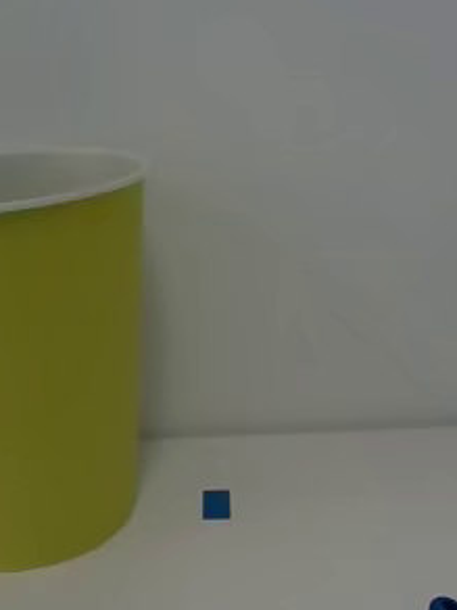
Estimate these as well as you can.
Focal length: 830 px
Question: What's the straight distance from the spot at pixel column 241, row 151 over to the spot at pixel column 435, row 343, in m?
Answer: 0.199 meters

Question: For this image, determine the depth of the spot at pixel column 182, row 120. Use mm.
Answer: 571 millimeters

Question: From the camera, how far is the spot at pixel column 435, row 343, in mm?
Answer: 622 millimeters

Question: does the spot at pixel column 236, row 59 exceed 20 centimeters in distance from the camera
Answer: Yep

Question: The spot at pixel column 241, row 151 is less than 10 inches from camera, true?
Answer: Nope

